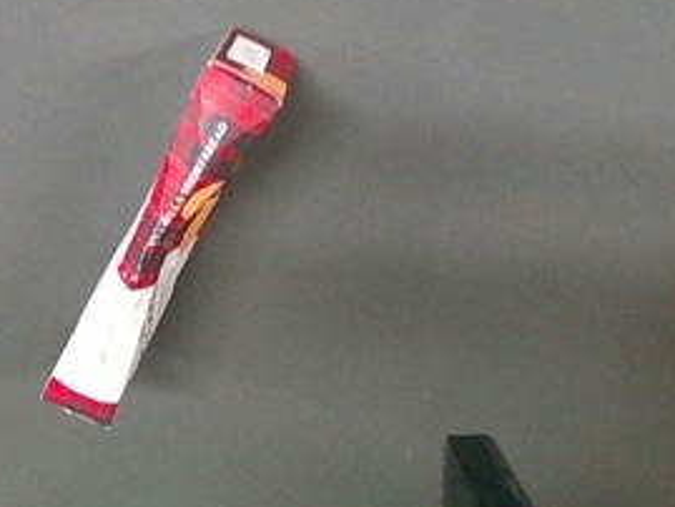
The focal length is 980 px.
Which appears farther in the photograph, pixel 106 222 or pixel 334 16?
pixel 106 222

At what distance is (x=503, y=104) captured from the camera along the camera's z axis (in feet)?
1.880

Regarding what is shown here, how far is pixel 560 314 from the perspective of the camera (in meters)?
0.626

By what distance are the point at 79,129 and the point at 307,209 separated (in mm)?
147

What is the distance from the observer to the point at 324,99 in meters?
0.568

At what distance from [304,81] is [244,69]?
53 mm

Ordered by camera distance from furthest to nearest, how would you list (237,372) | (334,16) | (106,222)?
1. (237,372)
2. (106,222)
3. (334,16)

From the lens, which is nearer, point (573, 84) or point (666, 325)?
point (573, 84)

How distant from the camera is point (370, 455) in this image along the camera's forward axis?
0.663m

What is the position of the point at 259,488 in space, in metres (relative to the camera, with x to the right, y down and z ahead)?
(-0.054, 0.155, 0.671)

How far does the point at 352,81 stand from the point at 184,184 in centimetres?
13.0

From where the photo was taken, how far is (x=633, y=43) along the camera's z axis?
0.562 metres

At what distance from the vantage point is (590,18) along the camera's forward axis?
55.5 cm

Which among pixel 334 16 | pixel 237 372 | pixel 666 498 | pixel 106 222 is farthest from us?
pixel 666 498

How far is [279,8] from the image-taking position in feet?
1.793

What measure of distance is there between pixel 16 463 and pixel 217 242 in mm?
215

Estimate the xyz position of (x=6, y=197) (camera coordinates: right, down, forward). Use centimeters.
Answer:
(-20.5, -3.4, 58.5)

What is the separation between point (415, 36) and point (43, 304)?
0.287 metres

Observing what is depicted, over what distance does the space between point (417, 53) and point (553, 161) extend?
0.104 metres

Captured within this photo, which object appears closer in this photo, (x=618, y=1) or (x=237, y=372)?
(x=618, y=1)

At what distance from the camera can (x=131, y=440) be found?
2.148ft

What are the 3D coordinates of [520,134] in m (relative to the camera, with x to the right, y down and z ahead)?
(0.106, -0.071, 0.580)

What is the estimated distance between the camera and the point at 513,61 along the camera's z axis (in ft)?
1.848
